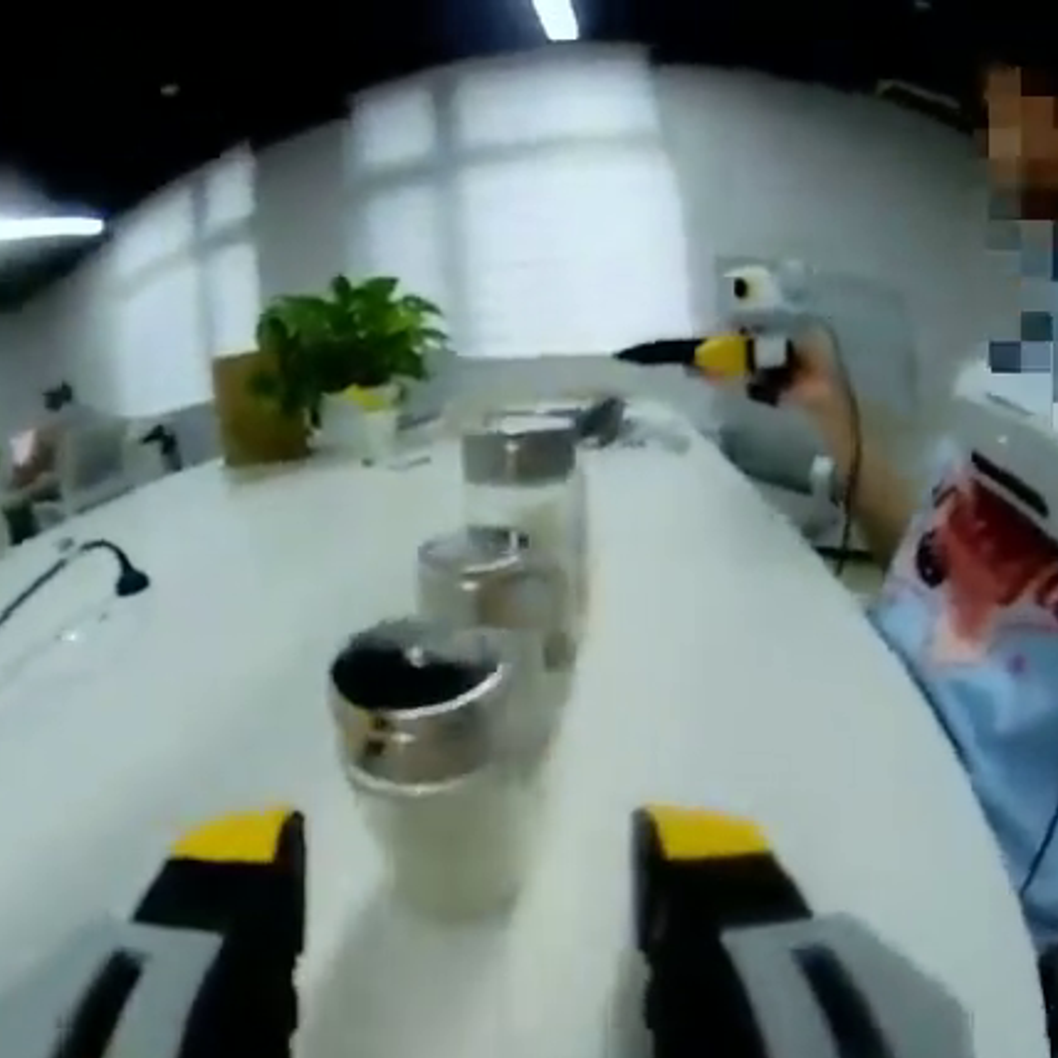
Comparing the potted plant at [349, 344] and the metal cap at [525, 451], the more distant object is the potted plant.
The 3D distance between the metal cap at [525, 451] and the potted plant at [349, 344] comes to 80.3 centimetres.
